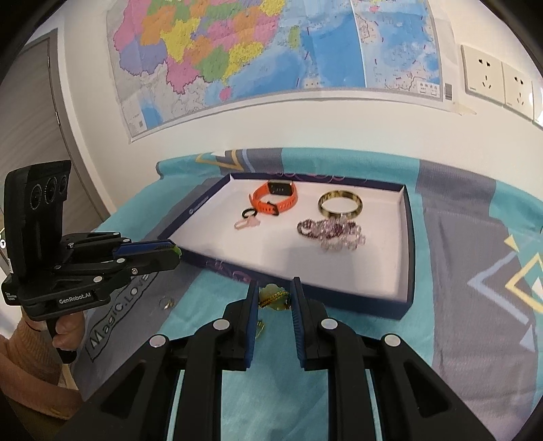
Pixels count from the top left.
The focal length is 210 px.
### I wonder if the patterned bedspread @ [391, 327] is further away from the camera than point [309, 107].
No

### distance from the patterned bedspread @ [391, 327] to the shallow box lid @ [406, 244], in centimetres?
About 9.3 cm

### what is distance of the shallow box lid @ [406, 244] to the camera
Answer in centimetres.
About 19.1 cm

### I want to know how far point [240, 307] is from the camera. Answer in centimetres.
About 9.4 cm

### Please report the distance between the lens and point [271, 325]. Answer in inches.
About 6.7 in

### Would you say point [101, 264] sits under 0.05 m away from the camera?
No

